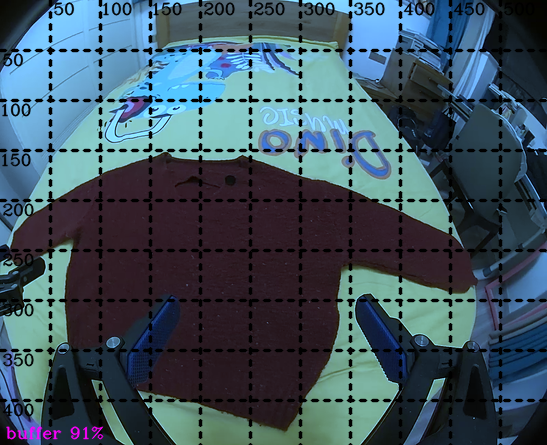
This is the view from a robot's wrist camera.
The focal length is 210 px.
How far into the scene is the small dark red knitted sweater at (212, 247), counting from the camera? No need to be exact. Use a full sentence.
The z-distance from the camera to the small dark red knitted sweater at (212, 247) is 33 centimetres.
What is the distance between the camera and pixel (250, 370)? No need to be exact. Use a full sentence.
The z-distance from the camera to pixel (250, 370) is 24 centimetres.
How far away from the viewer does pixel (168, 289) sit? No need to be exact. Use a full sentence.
Pixel (168, 289) has a depth from the camera of 29 centimetres.
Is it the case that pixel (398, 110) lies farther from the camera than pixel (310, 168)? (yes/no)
Yes
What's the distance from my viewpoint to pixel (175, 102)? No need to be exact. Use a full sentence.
The distance between the camera and pixel (175, 102) comes out to 58 centimetres.
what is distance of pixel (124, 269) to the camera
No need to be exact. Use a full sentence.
Judging by eye, pixel (124, 269) is 29 centimetres from the camera.
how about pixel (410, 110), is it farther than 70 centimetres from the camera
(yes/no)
Yes
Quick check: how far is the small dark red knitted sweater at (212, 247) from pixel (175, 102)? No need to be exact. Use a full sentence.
The distance separating the small dark red knitted sweater at (212, 247) and pixel (175, 102) is roughly 59 centimetres.
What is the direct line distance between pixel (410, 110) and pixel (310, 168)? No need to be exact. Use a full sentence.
From pixel (410, 110) to pixel (310, 168) it is 157 centimetres.
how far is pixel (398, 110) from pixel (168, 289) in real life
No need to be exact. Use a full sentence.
Going straight from pixel (168, 289) to pixel (398, 110) covers 185 centimetres.
